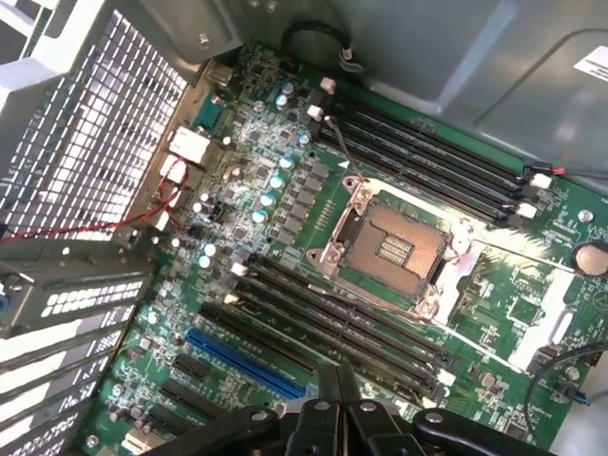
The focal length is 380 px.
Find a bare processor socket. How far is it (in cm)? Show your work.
Pixel: (393, 249)
Opposite edges: (353, 230), (435, 269)
Size in pixels = √((435 − 353)² + (269 − 230)²) = 91 px
Physical size ≈ 6.0 cm
Distance from the camera = focal length × physical size / size in pixels = 380 × 6.0 / 91 = 25.1 cm
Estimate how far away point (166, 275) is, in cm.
27.1
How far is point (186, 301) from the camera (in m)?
0.269
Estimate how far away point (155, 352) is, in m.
0.270
